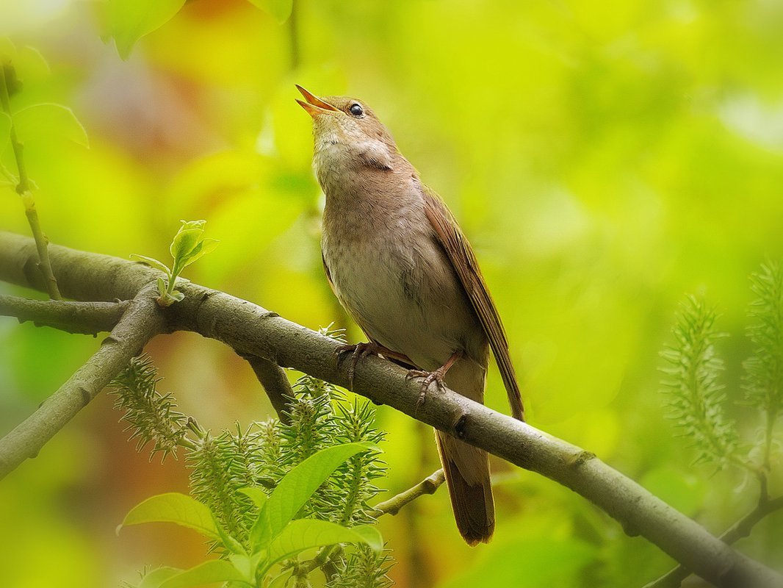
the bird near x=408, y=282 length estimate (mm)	167
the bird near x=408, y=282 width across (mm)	50
